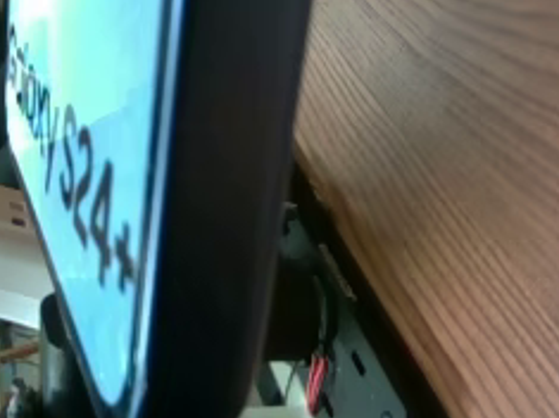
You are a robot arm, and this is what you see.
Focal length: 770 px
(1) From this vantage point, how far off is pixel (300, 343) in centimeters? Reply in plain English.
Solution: Approximately 46.5 cm.
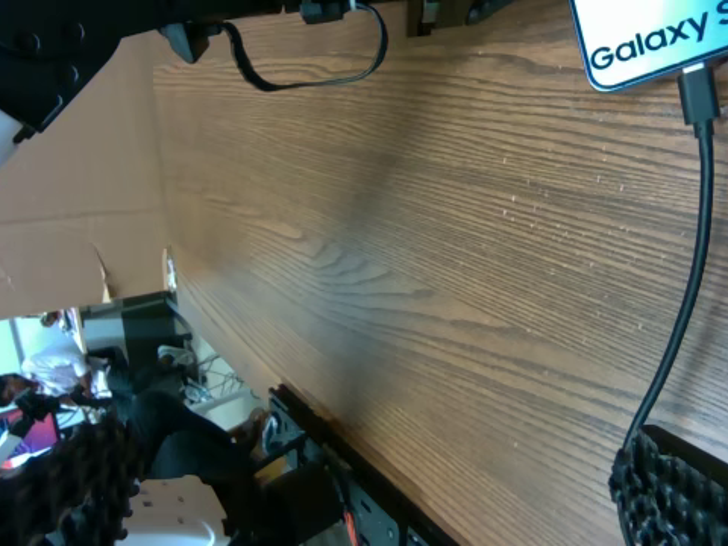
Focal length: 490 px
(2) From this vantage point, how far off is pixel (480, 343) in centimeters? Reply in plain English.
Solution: Approximately 33.0 cm.
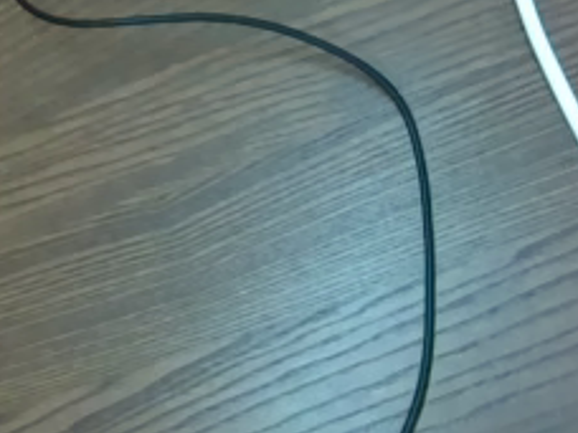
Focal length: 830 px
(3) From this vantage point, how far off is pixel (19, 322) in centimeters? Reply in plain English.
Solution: Approximately 47.1 cm.
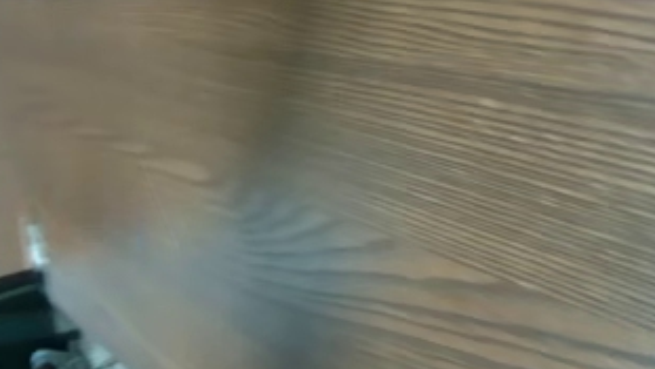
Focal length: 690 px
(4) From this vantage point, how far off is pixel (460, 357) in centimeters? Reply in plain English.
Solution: Approximately 33.4 cm.
